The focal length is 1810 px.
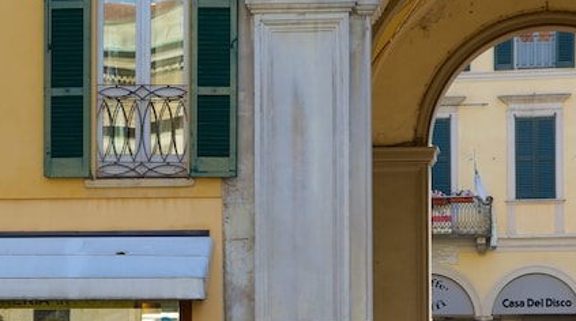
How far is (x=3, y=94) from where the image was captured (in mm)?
16402

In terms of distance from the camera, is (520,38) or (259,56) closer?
(259,56)

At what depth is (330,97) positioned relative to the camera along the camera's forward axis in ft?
52.7

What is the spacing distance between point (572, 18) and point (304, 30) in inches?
369

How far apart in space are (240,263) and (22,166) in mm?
2179

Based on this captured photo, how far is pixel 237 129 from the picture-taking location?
16.2m

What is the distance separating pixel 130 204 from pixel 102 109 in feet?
3.01

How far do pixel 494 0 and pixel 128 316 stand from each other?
10.1 m

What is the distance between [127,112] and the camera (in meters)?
16.5

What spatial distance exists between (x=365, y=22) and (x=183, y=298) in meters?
2.99

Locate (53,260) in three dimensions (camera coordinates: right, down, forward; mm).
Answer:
(-2068, 883, 15888)

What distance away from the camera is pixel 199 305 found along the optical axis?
52.6ft

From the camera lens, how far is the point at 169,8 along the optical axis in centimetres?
1653

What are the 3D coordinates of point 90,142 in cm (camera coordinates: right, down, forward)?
(-178, -17, 1630)

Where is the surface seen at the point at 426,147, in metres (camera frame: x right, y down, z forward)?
(1.86, -0.17, 24.41)

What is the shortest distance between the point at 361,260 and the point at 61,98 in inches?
121

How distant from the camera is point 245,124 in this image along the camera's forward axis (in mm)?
16247

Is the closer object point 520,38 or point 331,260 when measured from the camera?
point 331,260

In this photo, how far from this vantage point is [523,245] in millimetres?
43172

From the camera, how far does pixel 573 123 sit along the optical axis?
42906 millimetres

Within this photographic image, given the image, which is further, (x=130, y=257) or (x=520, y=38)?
(x=520, y=38)
